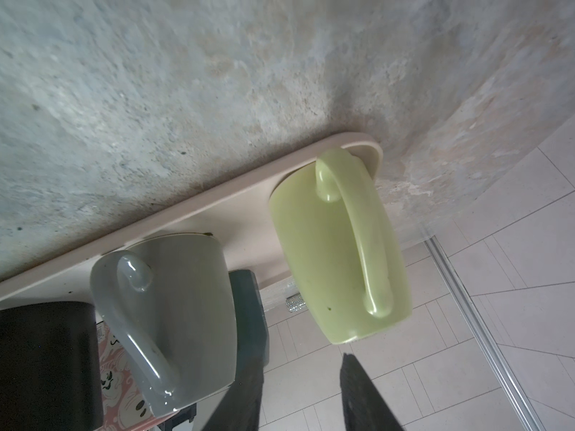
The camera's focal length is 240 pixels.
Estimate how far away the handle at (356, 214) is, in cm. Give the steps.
Actual span ≈ 8.6 cm
Endpoints: (329, 149), (393, 302)
Apparent span = √((393 - 329)² + (302 - 149)²) = 166 px
Distance = focal length · actual span / apparent span = 240 · 8.6 / 166 = 12.4 cm
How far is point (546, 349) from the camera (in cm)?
52.1
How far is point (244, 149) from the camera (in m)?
0.133
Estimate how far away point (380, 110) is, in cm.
14.8
